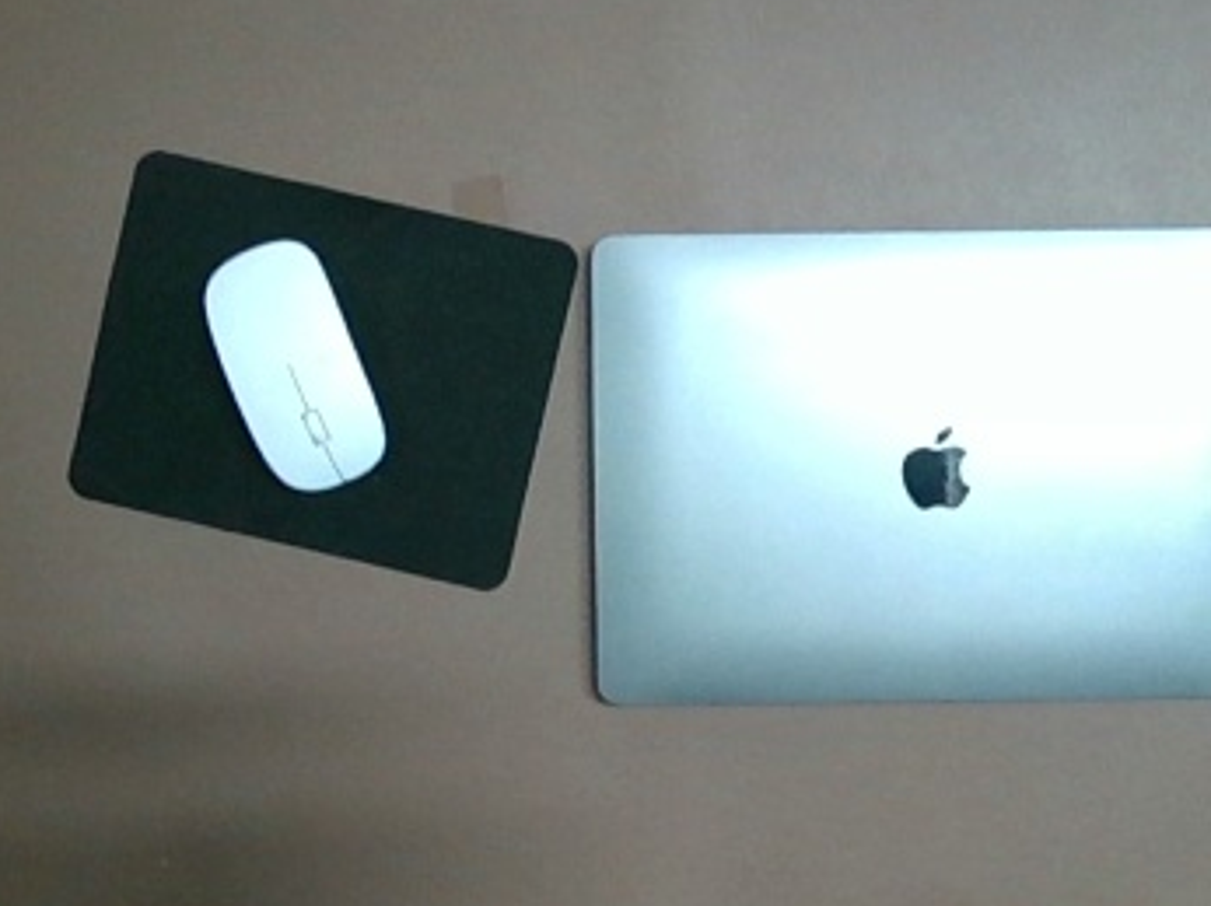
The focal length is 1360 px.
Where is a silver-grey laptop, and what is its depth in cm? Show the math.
Pixel: (904, 463)
Edges: (929, 232), (935, 697)
Apparent size = √((935 - 929)² + (697 - 232)²) = 465 px
Real size ≈ 20.9 cm
Depth = focal length · real size / apparent size = 1360 · 20.9 / 465 = 61.1 cm
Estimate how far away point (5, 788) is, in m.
0.627
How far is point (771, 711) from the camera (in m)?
0.619
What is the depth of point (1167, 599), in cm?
60.8
